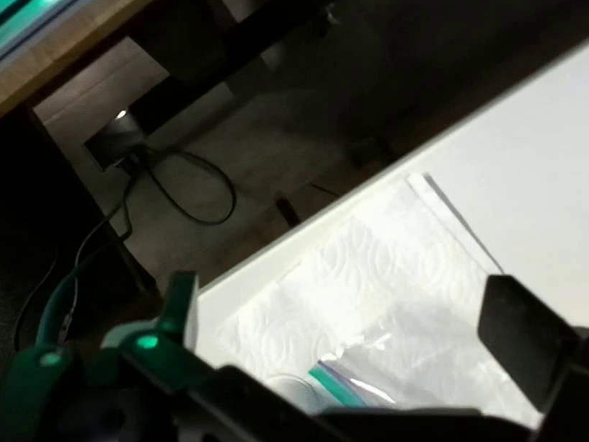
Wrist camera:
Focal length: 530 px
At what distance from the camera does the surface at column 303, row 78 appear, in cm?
132.9 centimetres
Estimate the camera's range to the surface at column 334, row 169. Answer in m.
1.357 metres
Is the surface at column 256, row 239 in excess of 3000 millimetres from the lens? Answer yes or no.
no
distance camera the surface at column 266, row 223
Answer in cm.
137.4 centimetres
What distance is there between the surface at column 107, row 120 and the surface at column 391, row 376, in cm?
115.1 centimetres
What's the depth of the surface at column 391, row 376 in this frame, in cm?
40.6 centimetres
